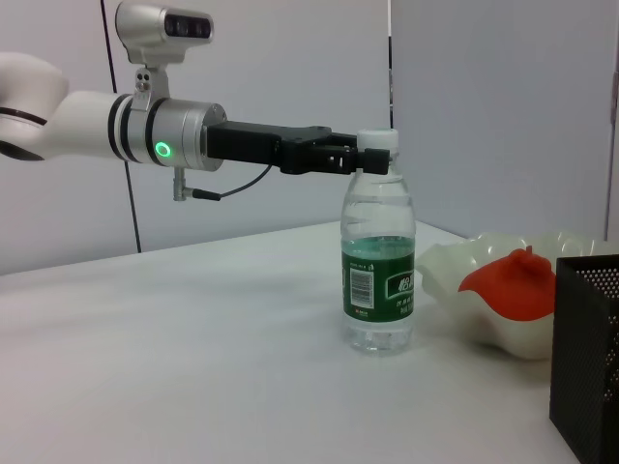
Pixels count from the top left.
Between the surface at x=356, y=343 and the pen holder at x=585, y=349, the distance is 204 millimeters.
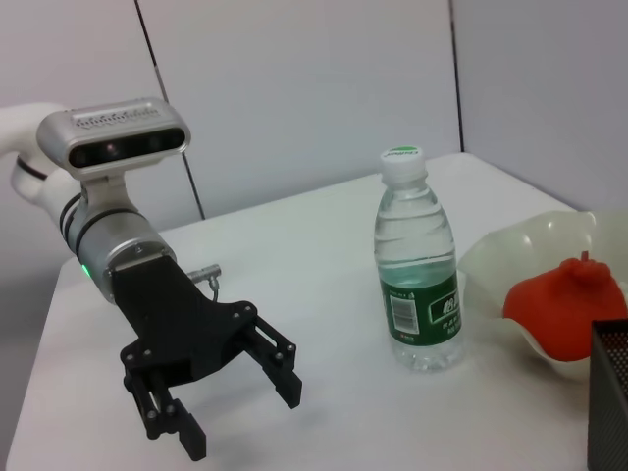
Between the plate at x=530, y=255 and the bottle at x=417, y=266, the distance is 168 millimeters.
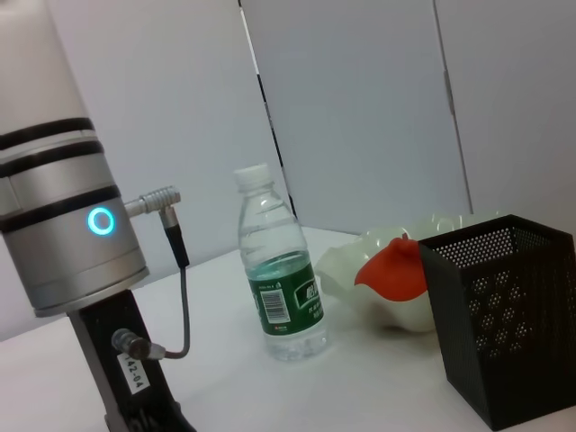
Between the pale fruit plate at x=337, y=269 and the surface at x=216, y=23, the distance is 510 millimeters.
